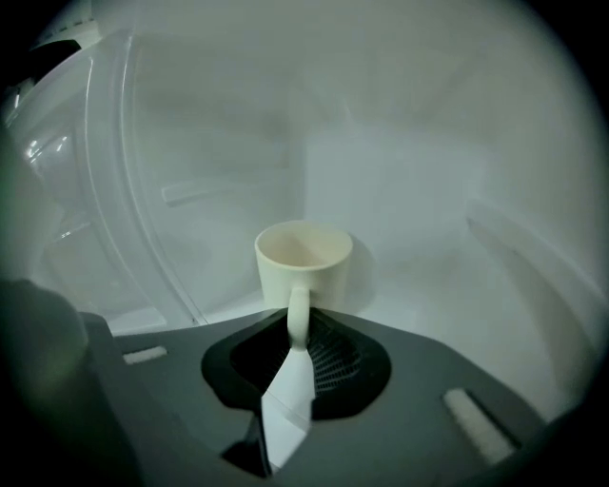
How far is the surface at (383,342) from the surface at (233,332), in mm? Best guess: 77 mm.
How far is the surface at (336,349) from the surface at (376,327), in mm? Best guess: 26 mm.
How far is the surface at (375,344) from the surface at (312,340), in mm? Best guess: 53 mm.
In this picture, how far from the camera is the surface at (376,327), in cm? Around 7.0 cm.
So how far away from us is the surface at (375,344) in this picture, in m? The surface at (375,344) sits about 0.055 m away.
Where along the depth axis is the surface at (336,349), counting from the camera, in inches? Approximately 2.7 in.
